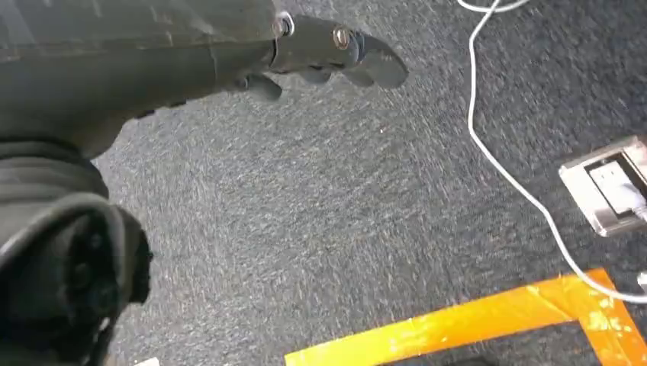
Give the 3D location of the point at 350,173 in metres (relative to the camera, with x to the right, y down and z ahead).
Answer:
(0.043, -0.035, 0.748)

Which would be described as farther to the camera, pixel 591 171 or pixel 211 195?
pixel 211 195

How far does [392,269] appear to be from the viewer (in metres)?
0.662

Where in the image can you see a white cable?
(510, 177)

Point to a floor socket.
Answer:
(611, 187)

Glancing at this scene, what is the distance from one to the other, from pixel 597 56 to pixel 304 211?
63.4 centimetres

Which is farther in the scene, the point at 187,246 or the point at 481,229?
the point at 187,246

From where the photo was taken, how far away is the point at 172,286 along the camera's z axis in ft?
3.367

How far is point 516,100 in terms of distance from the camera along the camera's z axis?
0.589 metres

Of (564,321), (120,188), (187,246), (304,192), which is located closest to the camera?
(564,321)

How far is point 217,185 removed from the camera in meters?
0.982

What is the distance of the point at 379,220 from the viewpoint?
0.692 metres

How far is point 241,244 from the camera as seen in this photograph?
896 mm

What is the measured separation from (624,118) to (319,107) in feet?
1.929

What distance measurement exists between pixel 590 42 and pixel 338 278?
0.640 meters

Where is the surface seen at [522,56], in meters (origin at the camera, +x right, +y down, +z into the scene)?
(0.349, -0.244, 0.597)

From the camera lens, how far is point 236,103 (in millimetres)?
987

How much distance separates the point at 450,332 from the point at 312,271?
319 millimetres

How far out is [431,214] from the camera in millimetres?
637
